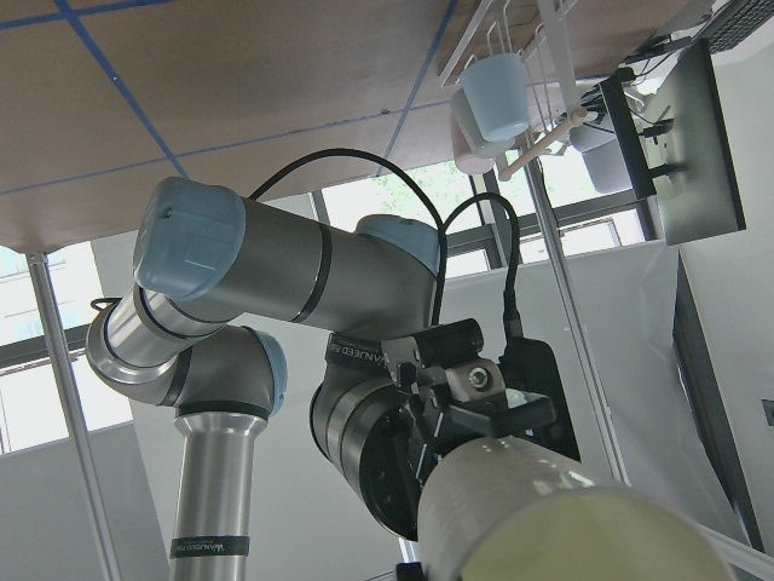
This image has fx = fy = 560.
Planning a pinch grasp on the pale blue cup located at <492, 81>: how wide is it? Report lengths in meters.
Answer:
0.064
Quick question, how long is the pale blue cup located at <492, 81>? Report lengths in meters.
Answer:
0.095
